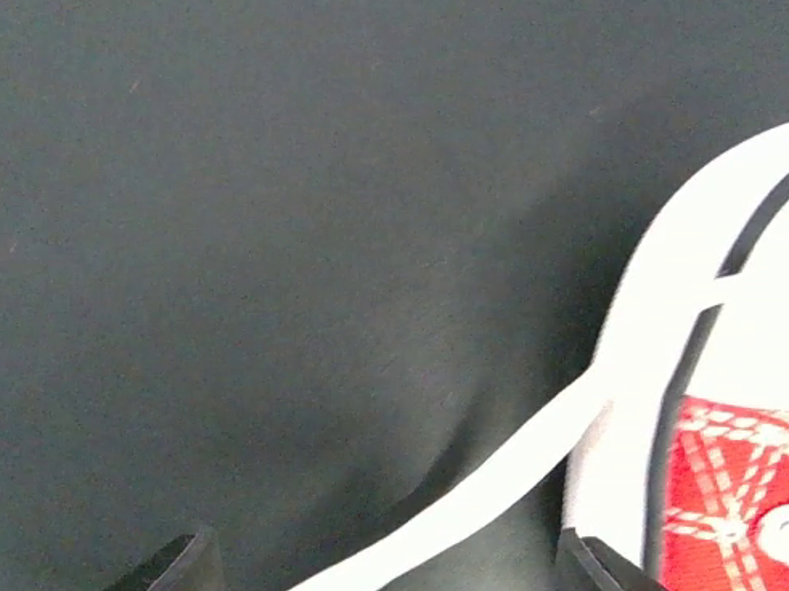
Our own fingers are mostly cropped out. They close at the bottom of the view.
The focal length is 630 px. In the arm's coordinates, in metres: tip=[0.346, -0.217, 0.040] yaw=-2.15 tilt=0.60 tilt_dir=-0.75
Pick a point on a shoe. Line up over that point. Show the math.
Shoe: pixel (733, 466)
Where the gripper would land: (371, 539)
Error right in the image ≈ 0.052 m
Error up in the image ≈ 0.016 m
Image right, in the arm's axes = (cos(yaw), sin(yaw)) = (cos(-2.15), sin(-2.15)) = (-0.547, -0.837)
Image up, in the arm's axes = (-sin(yaw), cos(yaw)) = (0.837, -0.547)
Move = error right × image right + error up × image up = 0.052 × (-0.547, -0.837) + 0.016 × (0.837, -0.547) = (-0.015, -0.052) m
Target = tip + move = (0.346, -0.217) + (-0.015, -0.052) = (0.331, -0.269) m
Length of the move = √((-0.015)² + (-0.052)²) = 0.054 m
Already lined up (within 0.02 m)? 0.054 ≥ 0.02, so no
